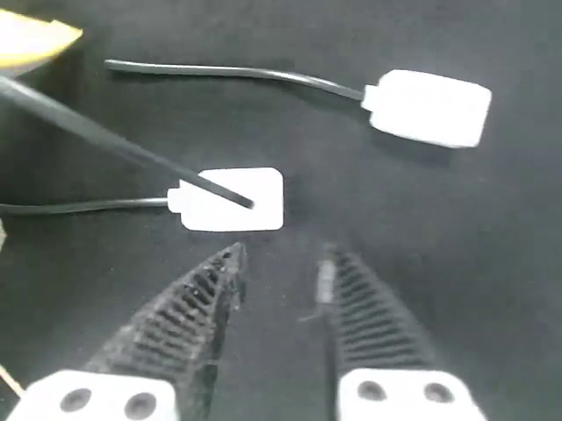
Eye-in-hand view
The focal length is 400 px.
What depth does the camera see the white plug at (224, 216) at, in cm? Digits only.
19.0
depth check: the spot at (213, 306) vs the spot at (414, 270), which is farther
spot at (414, 270)
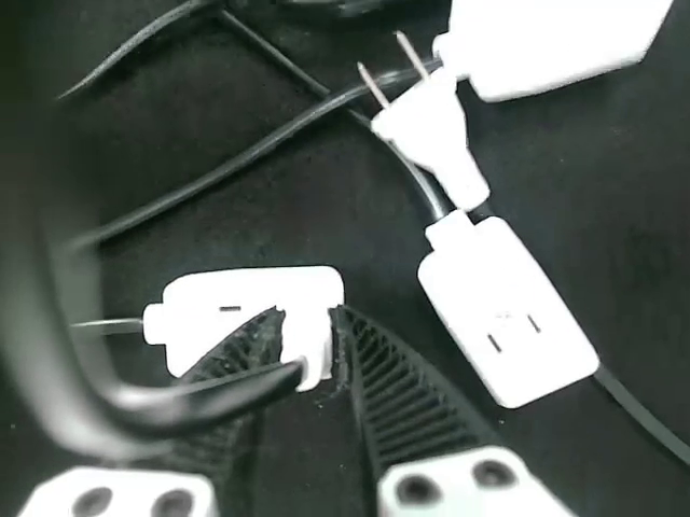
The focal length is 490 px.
What depth does the camera see the spot at (52, 124) at, in cm? Digits only.
14.3
depth check: the bare-pronged plug at (426, 124) vs the spot at (470, 471), which is farther
bare-pronged plug at (426, 124)
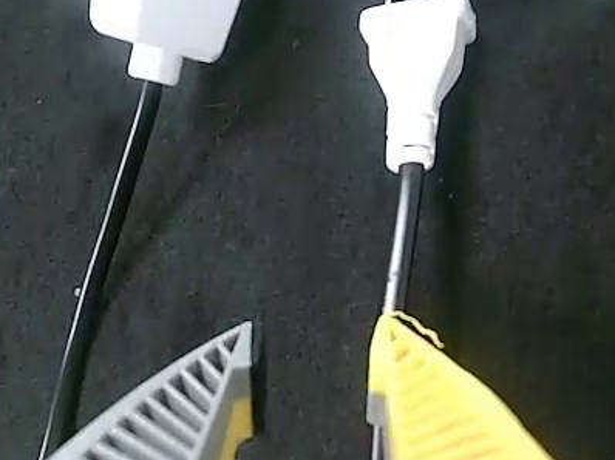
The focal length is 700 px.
What depth does the camera see the white two-prong plug at (422, 50) at, in cm? Digits only.
15.1
depth check: the spot at (105, 198) vs the spot at (614, 351), which is farther
spot at (105, 198)
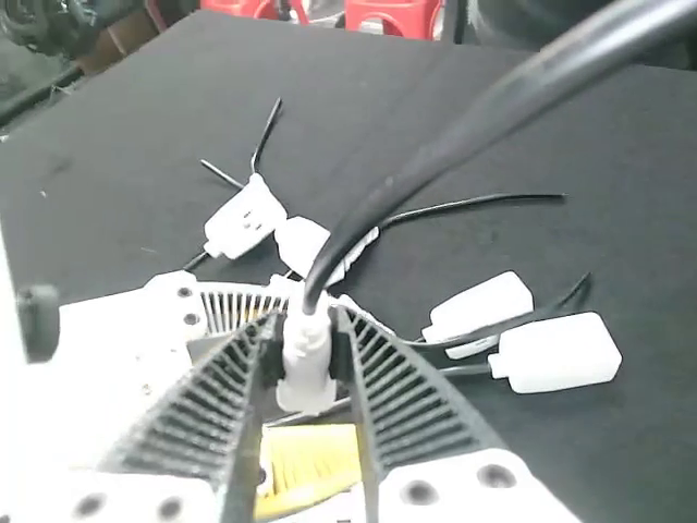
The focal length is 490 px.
What depth does the camera see the small white two-prong plug at (305, 360) at, in cm? Digits only.
11.9
depth check: the spot at (438, 403) vs the spot at (50, 278), which is farther
spot at (50, 278)
